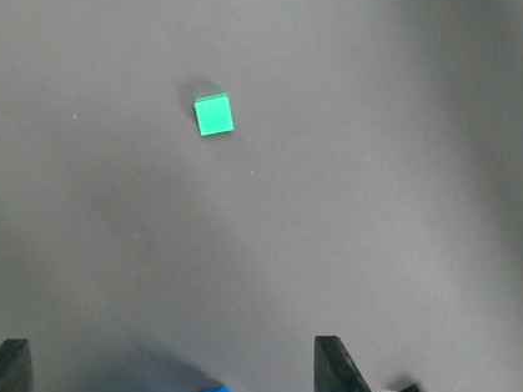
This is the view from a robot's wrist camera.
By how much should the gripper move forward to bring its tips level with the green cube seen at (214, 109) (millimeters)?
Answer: approximately 383 mm
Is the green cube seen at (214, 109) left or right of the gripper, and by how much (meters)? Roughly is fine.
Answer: right: 0.02 m
